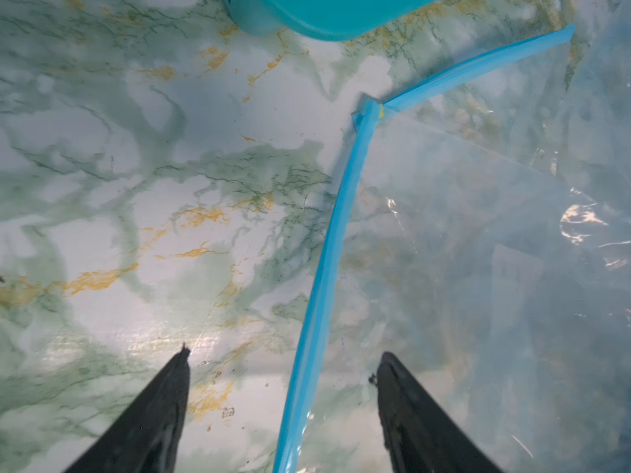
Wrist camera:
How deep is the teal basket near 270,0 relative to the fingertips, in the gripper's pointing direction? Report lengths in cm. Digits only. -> 4.1
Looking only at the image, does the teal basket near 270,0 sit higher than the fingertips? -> Yes
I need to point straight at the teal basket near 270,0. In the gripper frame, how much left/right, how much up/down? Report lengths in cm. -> 0.3 to the left, 10.2 up
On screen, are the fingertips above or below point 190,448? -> Above
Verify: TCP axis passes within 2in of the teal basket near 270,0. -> No
